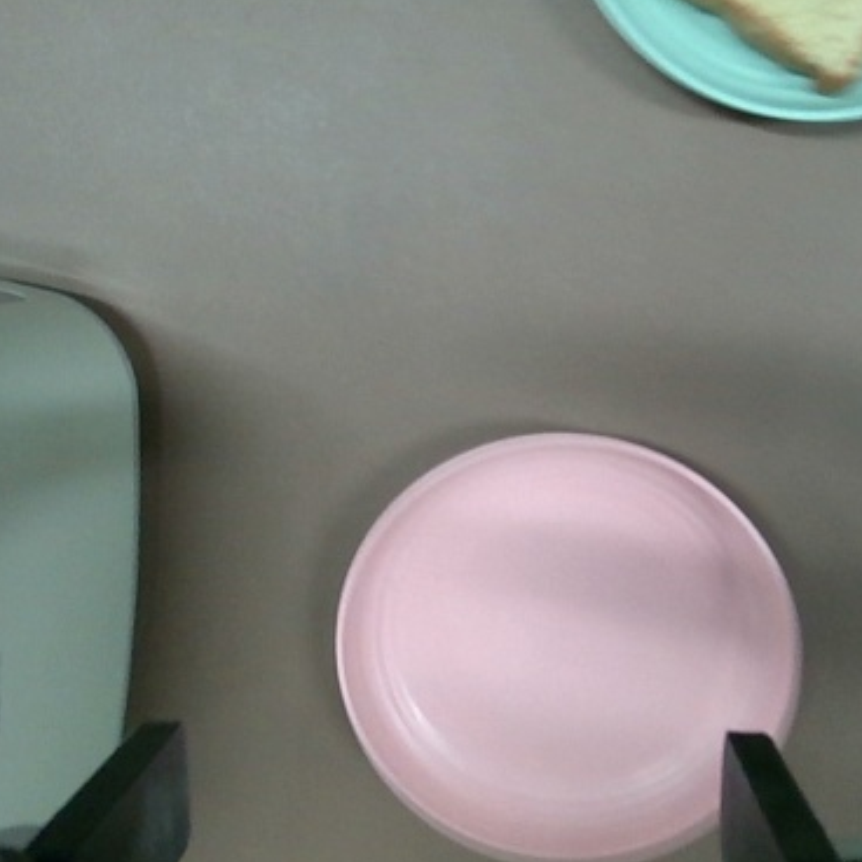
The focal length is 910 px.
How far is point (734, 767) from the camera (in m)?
0.140
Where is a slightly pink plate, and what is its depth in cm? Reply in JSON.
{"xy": [565, 612], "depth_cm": 41.0}
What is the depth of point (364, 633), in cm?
40.7
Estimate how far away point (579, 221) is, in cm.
37.6
